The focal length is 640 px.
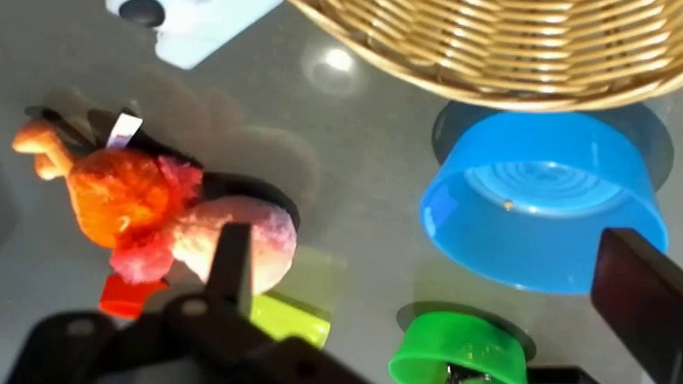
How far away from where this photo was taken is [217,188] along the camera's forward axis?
1.632ft

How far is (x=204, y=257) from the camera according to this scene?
1.508 feet

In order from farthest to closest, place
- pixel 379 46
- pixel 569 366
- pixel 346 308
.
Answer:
pixel 346 308 > pixel 569 366 > pixel 379 46

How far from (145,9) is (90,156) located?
0.185 meters

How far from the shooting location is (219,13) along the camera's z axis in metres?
0.311

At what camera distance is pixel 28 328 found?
110.7 centimetres

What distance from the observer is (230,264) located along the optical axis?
0.433 ft

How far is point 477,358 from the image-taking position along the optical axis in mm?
506

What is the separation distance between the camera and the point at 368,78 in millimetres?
351

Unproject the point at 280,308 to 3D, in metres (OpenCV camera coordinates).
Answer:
(-0.061, 0.117, 0.639)

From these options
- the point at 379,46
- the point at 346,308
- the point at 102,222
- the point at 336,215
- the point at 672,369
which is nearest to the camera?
the point at 672,369

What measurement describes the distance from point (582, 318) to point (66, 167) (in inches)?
15.97

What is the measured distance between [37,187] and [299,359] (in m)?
0.586

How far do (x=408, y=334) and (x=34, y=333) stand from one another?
19.31 inches

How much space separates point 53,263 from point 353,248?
0.450 m

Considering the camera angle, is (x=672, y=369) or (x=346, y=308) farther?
(x=346, y=308)

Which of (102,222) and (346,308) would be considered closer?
(102,222)

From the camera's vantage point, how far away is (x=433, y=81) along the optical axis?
254mm

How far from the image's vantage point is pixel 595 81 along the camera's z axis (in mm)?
242

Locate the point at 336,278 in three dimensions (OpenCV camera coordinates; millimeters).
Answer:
(-5, 77, 571)

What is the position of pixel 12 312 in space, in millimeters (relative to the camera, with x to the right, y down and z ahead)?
(-548, 200, 1045)

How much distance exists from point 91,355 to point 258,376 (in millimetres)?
28

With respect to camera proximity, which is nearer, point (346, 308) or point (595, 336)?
point (595, 336)
